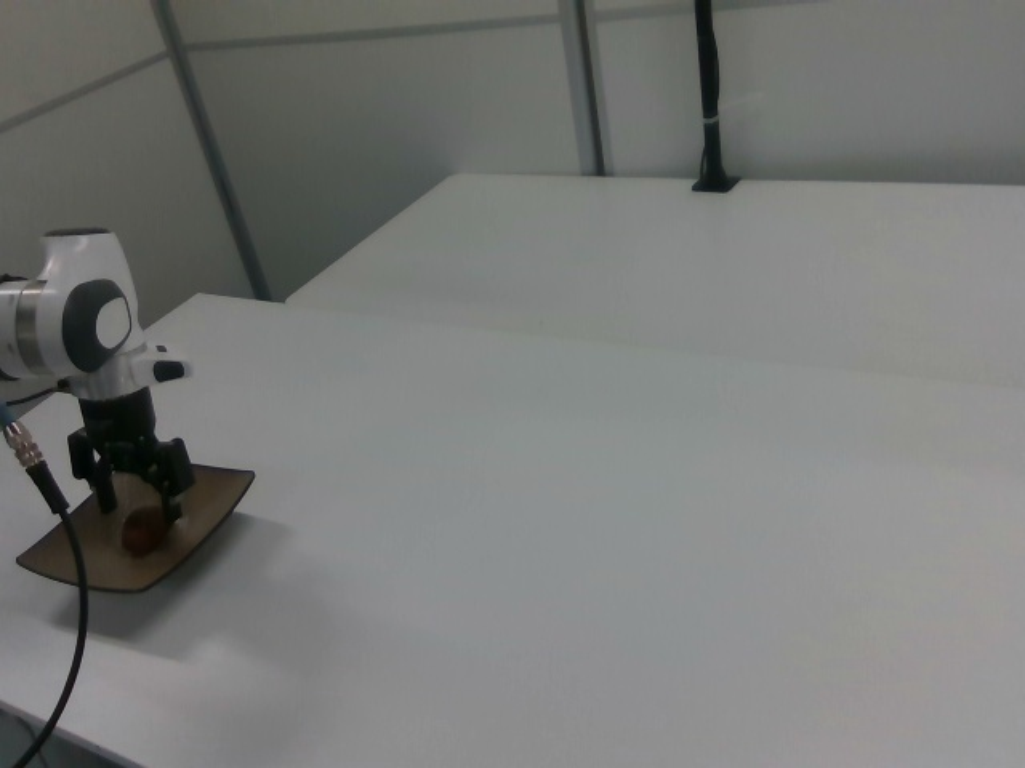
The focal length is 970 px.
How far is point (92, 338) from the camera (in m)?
0.947
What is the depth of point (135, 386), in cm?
106.9
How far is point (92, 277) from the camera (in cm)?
97.9
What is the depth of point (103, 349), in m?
0.963
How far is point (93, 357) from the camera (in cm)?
95.8
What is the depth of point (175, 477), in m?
1.102
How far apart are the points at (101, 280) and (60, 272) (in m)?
0.042
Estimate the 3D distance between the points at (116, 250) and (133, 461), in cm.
24.2
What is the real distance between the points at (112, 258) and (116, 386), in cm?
13.9
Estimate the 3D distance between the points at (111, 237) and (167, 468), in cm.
26.3
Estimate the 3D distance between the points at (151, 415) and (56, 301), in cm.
21.2
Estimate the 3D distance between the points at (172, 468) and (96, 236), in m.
0.269
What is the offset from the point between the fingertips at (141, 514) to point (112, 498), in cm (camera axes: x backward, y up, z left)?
-1.4, 1.8, 4.0
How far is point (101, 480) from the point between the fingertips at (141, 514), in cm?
6.1
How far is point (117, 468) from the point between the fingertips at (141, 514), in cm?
6.9
